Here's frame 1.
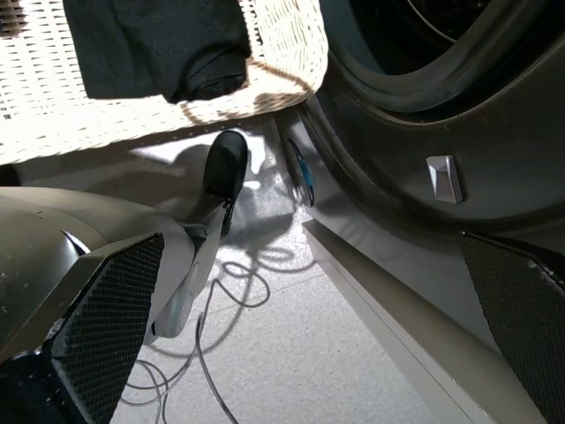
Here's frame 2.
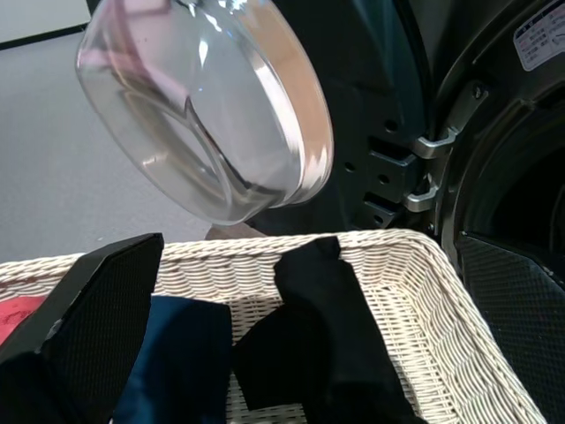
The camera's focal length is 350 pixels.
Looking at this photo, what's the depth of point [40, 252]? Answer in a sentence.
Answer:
Point [40, 252] is at a depth of 0.849 meters.
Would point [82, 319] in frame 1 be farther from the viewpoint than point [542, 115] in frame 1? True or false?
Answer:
False
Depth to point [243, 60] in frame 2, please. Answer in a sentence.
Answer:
The camera is separated from point [243, 60] in frame 2 by 0.260 meters.
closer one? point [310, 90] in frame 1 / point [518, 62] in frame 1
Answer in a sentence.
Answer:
Looking at point [310, 90] in frame 1 and point [518, 62] in frame 1, the camera sits closer to point [518, 62] in frame 1.
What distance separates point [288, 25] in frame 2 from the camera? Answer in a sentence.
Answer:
Point [288, 25] in frame 2 has a depth from the camera of 0.240 meters.
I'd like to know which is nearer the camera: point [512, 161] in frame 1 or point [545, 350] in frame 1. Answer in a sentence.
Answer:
Between point [512, 161] in frame 1 and point [545, 350] in frame 1, the one that comes first in depth is point [545, 350] in frame 1.
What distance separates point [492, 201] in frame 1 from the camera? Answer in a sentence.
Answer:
In camera coordinates, point [492, 201] in frame 1 has a depth of 0.160 meters.
